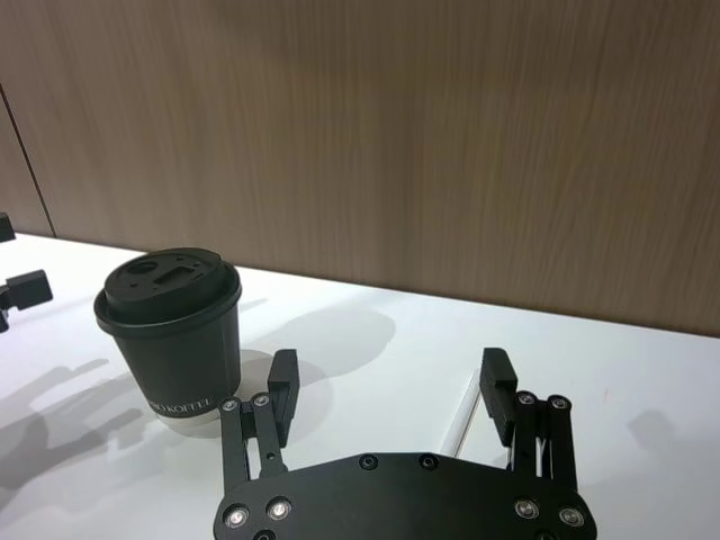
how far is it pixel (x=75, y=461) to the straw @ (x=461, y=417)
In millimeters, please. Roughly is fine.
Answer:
259 millimeters.
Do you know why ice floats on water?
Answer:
Ice floats because water expands as it freezes, making ice less dense than liquid water.
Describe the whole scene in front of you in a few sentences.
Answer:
I'm looking across a white tabletop that meets a wood-grain panel at the back. A dark takeaway cup with a black lid stands on the left, and a slim white object lies near my right gripper finger. Part of another black mechanism shows at the left edge, and soft shadows fall across the table.
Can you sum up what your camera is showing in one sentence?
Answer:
My black gripper is open over a white surface, with a dark lidded coffee cup to the left and a thin white stick-like object partly hidden behind the right finger.
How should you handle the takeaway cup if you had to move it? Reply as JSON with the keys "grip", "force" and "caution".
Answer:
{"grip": "around the sides of the body, below the lid", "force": "gentle, so the walls aren't crushed", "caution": "keep it upright in case there is liquid inside"}
